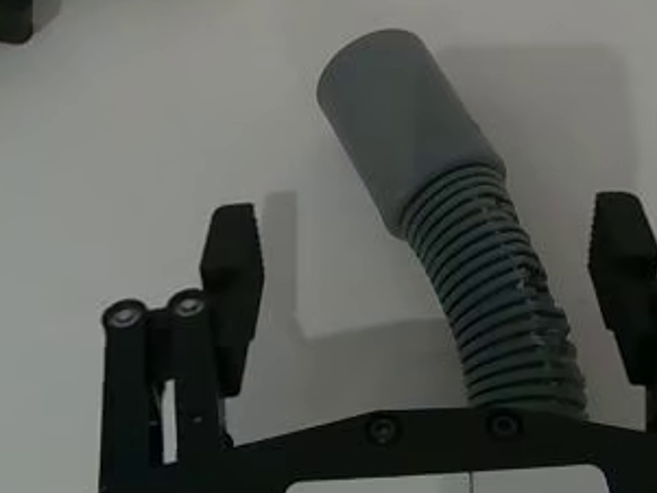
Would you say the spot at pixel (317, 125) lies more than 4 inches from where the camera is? yes
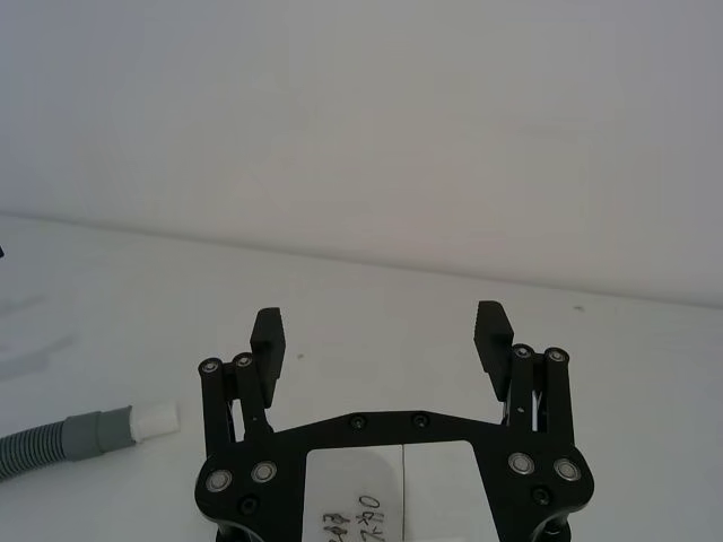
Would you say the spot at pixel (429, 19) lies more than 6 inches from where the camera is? yes
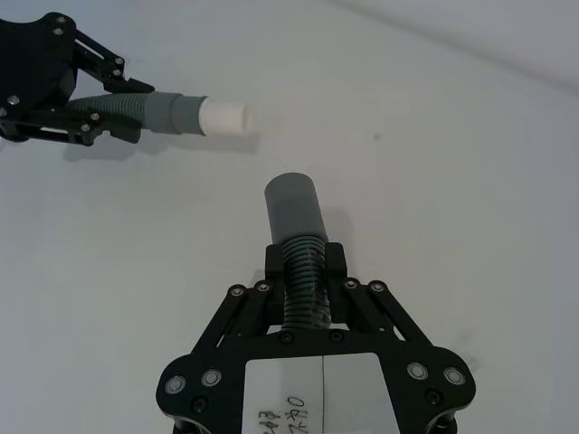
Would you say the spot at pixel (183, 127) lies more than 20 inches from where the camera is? no
